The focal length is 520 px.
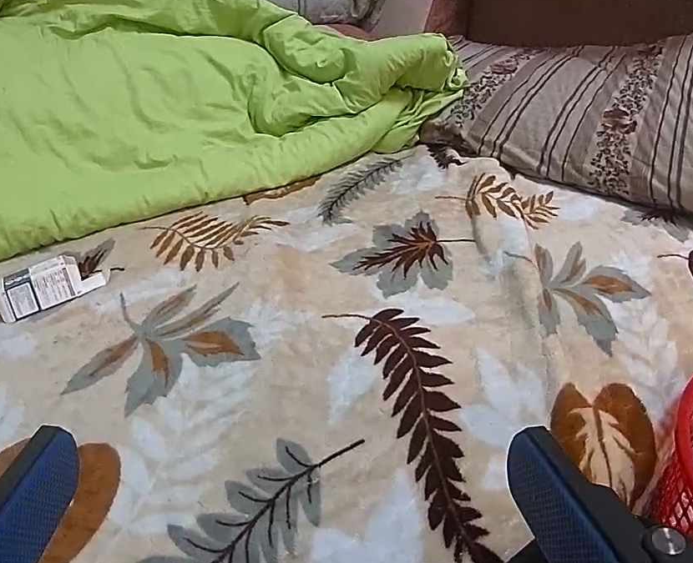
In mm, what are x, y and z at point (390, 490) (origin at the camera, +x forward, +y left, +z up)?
(267, -26, -115)

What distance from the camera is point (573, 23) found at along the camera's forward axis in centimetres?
80.9

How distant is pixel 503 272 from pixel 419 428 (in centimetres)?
20.8

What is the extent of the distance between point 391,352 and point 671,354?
236 mm

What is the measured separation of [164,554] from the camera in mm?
225

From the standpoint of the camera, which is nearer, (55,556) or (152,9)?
(55,556)

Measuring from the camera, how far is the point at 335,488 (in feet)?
0.880

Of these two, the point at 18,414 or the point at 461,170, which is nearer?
the point at 18,414

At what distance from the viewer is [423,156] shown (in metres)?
0.751

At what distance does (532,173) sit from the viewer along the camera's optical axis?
689mm

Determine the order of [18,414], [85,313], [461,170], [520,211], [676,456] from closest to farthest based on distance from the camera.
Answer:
[676,456] < [18,414] < [85,313] < [520,211] < [461,170]

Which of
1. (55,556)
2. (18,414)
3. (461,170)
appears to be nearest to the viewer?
(55,556)

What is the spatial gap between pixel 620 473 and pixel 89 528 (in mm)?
322

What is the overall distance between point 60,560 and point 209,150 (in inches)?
22.60

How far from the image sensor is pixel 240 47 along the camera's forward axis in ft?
2.546

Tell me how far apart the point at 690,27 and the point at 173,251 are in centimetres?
84.4

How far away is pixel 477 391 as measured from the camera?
1.076 feet

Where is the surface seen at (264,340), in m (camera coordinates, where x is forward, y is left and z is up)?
(0.388, 0.063, -0.045)

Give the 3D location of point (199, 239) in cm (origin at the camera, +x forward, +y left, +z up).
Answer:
(55.8, 16.4, 4.7)

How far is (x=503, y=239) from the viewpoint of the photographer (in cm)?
49.9

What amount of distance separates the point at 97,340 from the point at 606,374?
0.405 meters

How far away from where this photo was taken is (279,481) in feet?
0.884

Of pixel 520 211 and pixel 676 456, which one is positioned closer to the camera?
pixel 676 456
